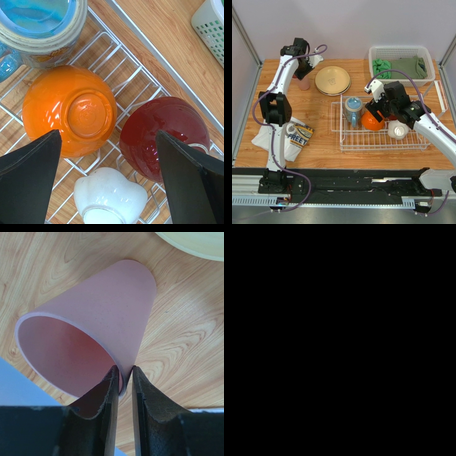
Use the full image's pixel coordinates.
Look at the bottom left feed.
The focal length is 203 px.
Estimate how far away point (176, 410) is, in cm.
7.3
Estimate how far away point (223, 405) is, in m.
0.291
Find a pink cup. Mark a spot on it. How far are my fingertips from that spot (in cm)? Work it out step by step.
Where the fingertips would meet: pixel (126, 371), depth ≈ 14.9 cm
Pink cup: pixel (84, 325), depth ≈ 11.3 cm
Forward = object depth − fingertip depth = 11.3 − 14.9 = -3.6 cm
Right of the fingertips ≈ -2.3 cm
Down from the fingertips ≈ -3.1 cm
Straight-line distance = √(forward² + right² + down²) = √((-3.6)² + (-2.3)² + (-3.1)²) = 5.3 cm
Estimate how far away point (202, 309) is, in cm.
22.5
